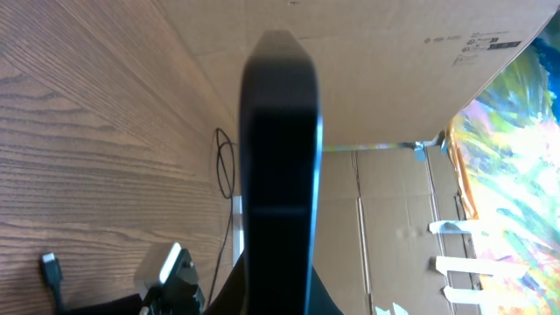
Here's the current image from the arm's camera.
**Question:** The point at (458, 278) closer than the point at (113, 99)?
**Answer:** no

**Question:** So which is further, the point at (507, 257) or the point at (210, 184)?
**Answer:** the point at (507, 257)

**Question:** Not the pixel distance, the real one: how far is the point at (494, 160) from the point at (113, 99)?
**Answer:** 141.6 cm

**Question:** Tell me the distance from the viewpoint to the point at (399, 297).
**Answer:** 110.1 cm

**Question:** The point at (494, 160) — depth?
**Answer:** 120.7 cm

**Question:** Distance from camera to the point at (489, 220): does it exceed 80 cm?
**Answer:** yes

